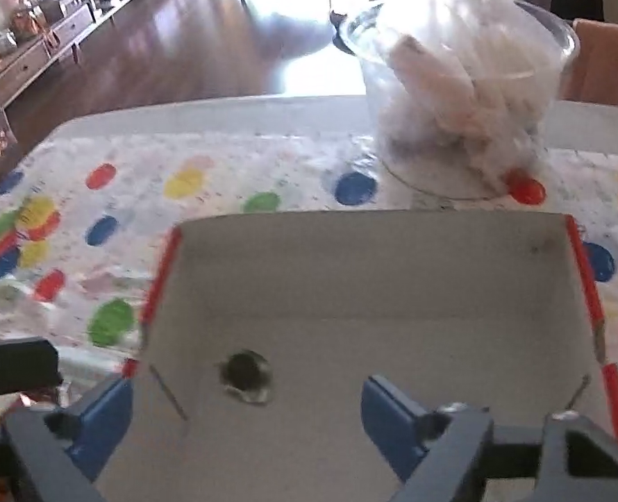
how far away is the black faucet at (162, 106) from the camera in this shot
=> Can't see any black faucet.
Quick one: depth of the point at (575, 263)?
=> Approximately 12 inches.
